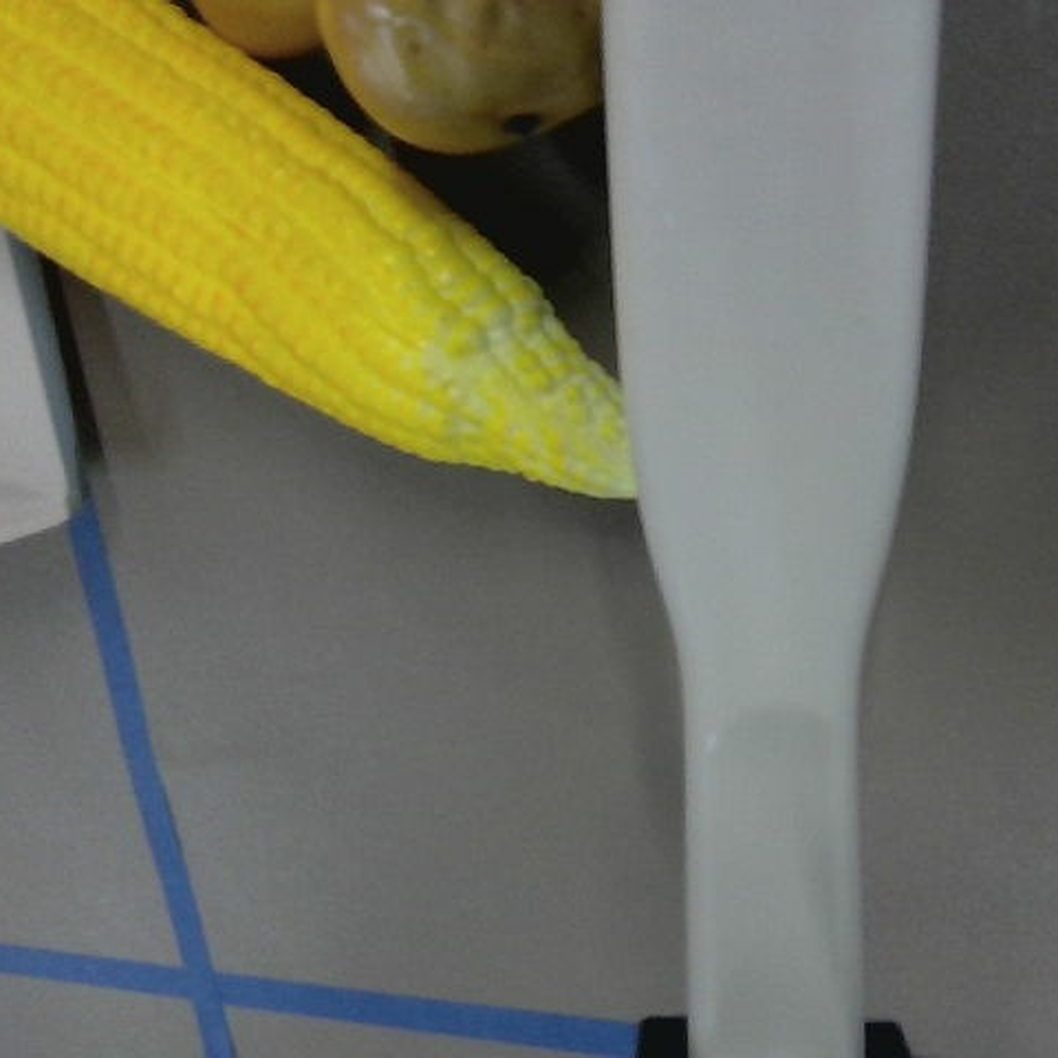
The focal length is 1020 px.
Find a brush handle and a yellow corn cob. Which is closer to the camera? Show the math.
Brush handle: at (765, 120), depth ≈ 10.1 cm
Yellow corn cob: at (144, 155), depth ≈ 16.5 cm
Compare the depths: 10.1 < 16.5
Answer: brush handle
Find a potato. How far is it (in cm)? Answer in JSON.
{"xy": [452, 76], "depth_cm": 13.8}
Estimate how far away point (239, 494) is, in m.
0.230
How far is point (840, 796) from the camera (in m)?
0.119
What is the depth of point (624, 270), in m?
0.110
